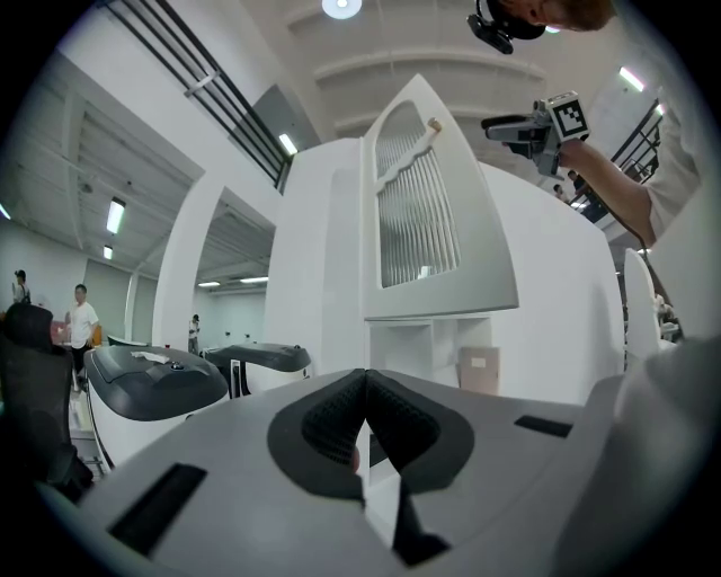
Which of the point at x=466, y=361 and the point at x=287, y=183 is at the front, depth-wise?

point at x=466, y=361

Figure out whether the point at x=466, y=346 or the point at x=355, y=242 is nearer the camera.

point at x=355, y=242

Find the depth of the point at x=471, y=291. Report lengths in inches. Digits only.

7.7

The point at x=287, y=183 is how far from the point at x=471, y=291 (inches)? Digits only.

102.1

Is it the case that the point at x=389, y=375 is closer to the camera than the point at x=270, y=207? Reply YES or NO.

YES

What is the distance between the point at x=355, y=242 and the point at x=270, y=207, measured point to point (inches)? Digits only.

73.6

